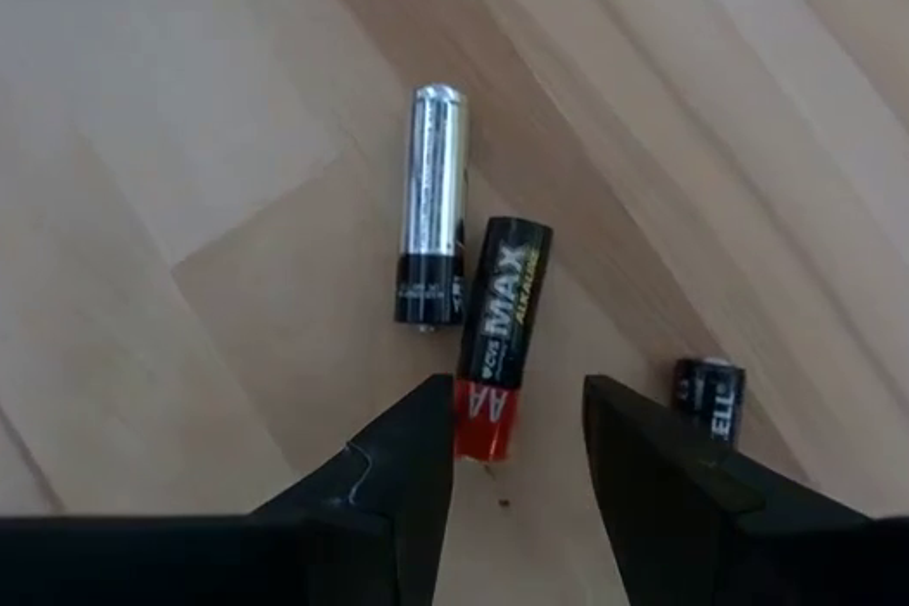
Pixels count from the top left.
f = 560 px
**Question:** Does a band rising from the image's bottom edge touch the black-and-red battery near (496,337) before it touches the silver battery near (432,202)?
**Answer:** Yes.

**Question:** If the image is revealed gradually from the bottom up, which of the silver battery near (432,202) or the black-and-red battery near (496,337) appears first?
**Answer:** The black-and-red battery.

